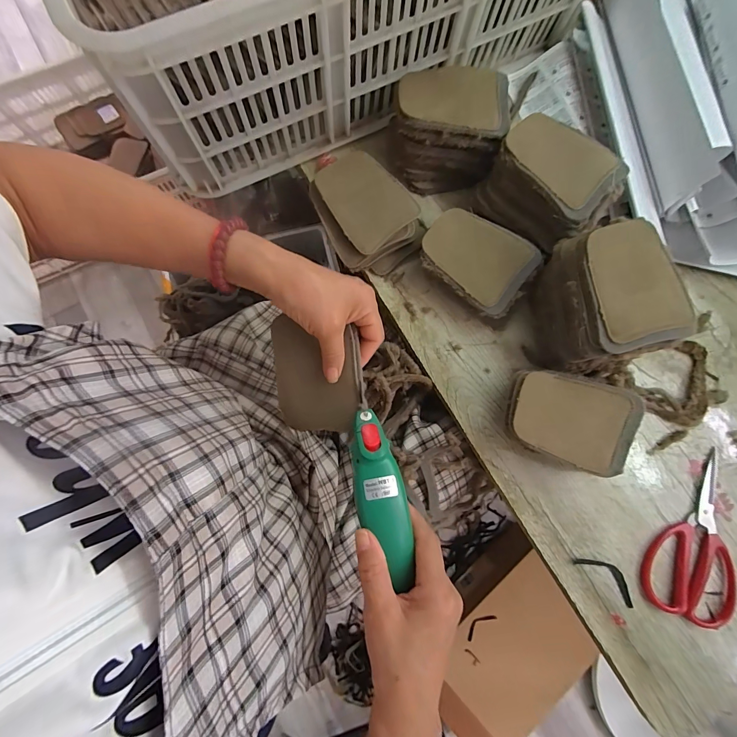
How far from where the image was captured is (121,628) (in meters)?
0.166

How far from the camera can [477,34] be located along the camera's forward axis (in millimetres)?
443

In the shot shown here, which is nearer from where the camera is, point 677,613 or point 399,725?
point 399,725

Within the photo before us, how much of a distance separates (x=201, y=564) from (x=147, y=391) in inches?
4.62

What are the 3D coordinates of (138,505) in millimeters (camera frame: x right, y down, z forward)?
(-109, 65, 170)

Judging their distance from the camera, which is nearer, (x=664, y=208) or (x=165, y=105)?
(x=165, y=105)

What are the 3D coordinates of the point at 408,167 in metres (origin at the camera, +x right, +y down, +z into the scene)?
(0.051, -0.258, 0.460)

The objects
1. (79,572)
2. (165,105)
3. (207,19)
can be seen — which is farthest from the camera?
(165,105)

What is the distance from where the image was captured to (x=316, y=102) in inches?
16.58

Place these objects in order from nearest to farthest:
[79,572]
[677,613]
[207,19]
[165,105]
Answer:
[79,572] < [207,19] < [165,105] < [677,613]

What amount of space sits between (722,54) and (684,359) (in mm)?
377

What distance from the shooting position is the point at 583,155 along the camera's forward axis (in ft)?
1.314

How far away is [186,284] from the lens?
0.766 metres

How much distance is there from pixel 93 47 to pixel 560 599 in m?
1.066

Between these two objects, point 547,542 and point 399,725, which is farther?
point 547,542

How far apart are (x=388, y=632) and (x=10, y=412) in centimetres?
25.2

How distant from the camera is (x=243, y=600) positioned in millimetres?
214

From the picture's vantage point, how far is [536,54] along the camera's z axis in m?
0.523

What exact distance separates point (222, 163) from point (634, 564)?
2.230 feet

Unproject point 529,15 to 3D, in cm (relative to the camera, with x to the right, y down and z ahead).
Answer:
(20.5, -44.9, 45.7)

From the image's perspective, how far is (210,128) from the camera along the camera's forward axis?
0.381m

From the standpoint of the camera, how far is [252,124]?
0.409 metres

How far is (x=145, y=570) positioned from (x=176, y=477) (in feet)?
0.151
